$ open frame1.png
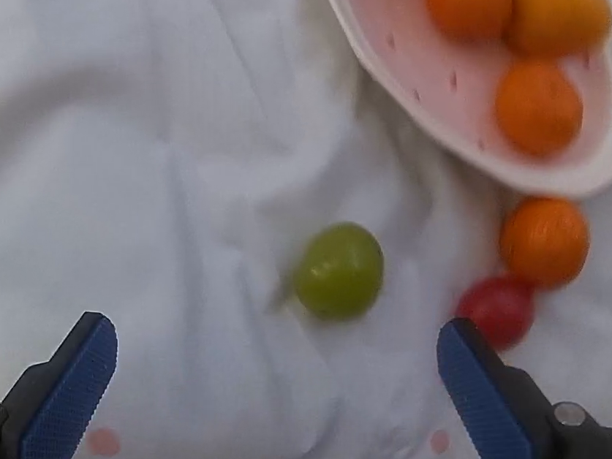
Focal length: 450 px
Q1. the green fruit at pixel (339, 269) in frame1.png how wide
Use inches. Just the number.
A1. 1.2

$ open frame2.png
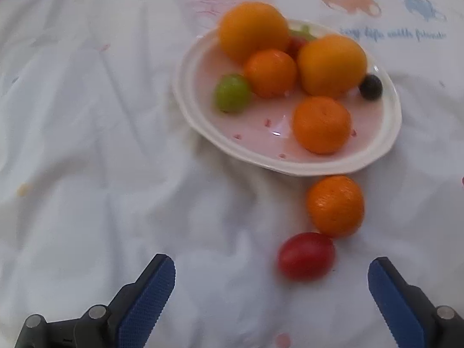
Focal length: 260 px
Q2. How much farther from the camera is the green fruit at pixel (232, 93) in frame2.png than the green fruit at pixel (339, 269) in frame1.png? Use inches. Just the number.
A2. 1.7

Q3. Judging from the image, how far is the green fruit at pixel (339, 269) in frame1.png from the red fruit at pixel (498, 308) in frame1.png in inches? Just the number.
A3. 2.8

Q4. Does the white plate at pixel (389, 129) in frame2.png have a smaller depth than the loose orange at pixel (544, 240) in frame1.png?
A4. no

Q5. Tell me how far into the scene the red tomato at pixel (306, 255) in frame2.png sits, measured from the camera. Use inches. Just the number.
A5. 6.0

